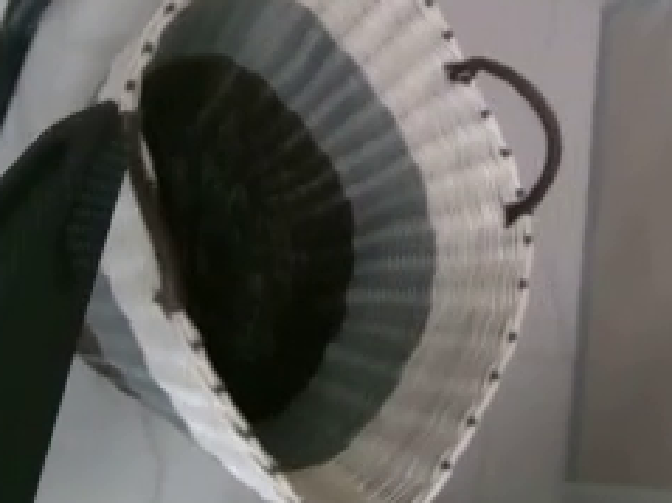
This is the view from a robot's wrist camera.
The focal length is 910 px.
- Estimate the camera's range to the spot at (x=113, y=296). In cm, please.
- 77.4 centimetres
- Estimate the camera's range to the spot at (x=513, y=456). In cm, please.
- 133.0 centimetres
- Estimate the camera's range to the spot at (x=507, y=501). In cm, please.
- 131.8 centimetres
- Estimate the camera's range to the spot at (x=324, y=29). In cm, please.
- 88.3 centimetres
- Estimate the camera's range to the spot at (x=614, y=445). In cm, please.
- 130.3 centimetres
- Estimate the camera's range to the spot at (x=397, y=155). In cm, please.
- 91.3 centimetres
